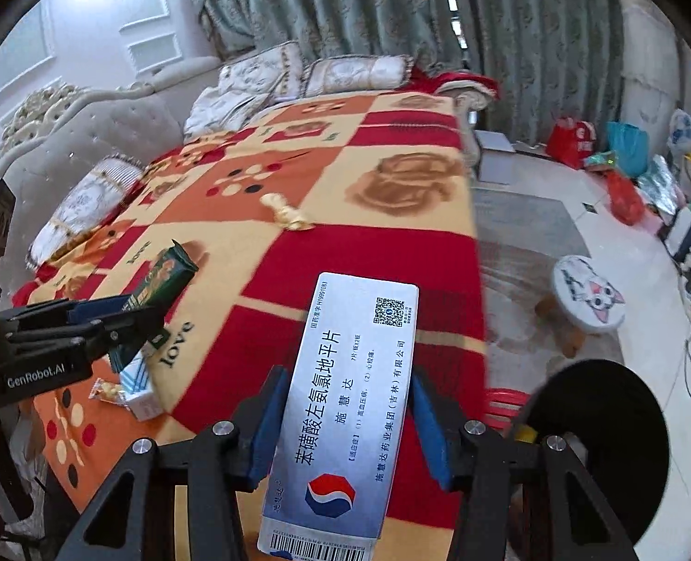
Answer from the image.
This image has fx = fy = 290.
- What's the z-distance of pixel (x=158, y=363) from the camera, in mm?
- about 240 mm
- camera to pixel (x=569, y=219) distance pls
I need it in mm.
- about 1006 mm
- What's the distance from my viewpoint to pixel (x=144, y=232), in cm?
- about 45.5 cm
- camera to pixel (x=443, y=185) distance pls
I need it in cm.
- about 36.7 cm
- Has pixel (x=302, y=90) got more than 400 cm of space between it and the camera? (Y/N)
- N
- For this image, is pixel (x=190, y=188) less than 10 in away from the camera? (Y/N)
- N
